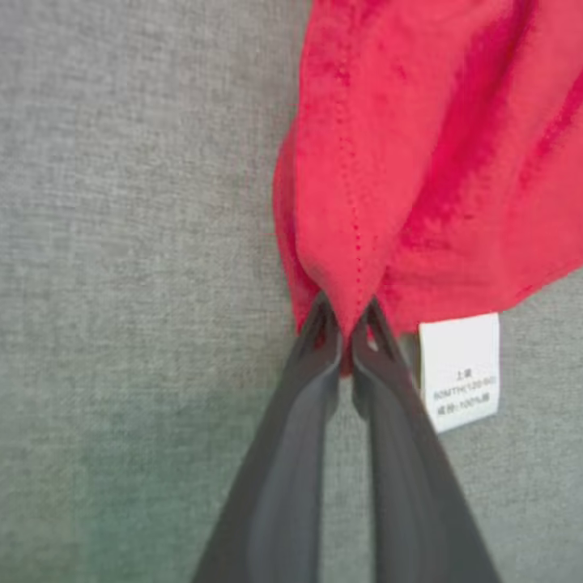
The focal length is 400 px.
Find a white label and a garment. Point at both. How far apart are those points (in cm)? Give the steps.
White label: pixel (458, 341), depth ≈ 11.2 cm
Garment: pixel (516, 126), depth ≈ 12.4 cm
Difference in the image plane ≈ 6.9 cm
Depth difference = 12.4 − 11.2 = 1.2 cm
Total distance = √(difference in the image plane² + depth difference²) = √(6.9² + 1.2²) = 7.0 cm
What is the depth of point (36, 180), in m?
0.085
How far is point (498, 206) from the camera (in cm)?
12.1
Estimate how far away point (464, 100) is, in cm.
12.6
